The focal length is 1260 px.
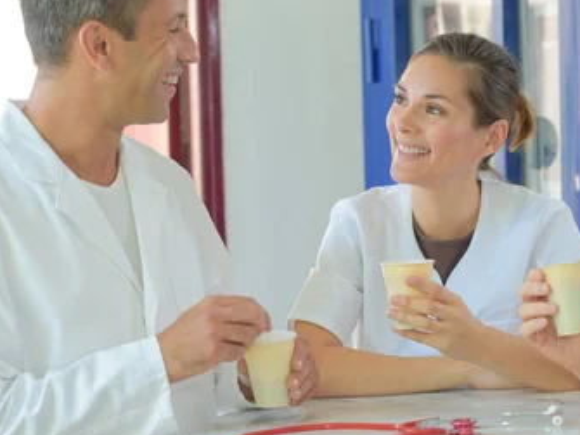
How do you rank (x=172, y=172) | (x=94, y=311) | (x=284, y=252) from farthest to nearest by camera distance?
(x=284, y=252)
(x=172, y=172)
(x=94, y=311)

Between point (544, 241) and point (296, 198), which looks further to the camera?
point (296, 198)

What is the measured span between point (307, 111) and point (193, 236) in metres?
1.80

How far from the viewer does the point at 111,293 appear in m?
1.97

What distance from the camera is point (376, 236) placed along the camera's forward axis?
242 centimetres

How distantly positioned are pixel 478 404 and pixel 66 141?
79cm

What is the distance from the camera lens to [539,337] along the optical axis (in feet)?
6.12

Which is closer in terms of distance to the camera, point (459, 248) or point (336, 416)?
point (336, 416)

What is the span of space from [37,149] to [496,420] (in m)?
0.82

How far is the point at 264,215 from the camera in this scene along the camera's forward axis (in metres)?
3.88

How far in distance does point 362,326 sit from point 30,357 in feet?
2.42

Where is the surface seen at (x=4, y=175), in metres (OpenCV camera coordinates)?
(-0.44, -0.06, 1.97)

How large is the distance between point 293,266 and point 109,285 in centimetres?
200

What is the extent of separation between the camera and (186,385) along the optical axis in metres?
2.03

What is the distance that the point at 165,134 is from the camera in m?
3.79

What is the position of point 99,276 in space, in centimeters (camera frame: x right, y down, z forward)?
(-29, 9, 197)

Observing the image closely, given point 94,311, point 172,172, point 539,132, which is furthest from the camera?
point 539,132

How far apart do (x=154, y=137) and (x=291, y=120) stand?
42cm

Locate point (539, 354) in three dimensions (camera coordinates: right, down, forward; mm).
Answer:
(423, 233, 2123)

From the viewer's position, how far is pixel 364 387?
7.10 ft

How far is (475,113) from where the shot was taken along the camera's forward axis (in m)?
2.50

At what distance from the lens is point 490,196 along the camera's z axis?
2.44 meters
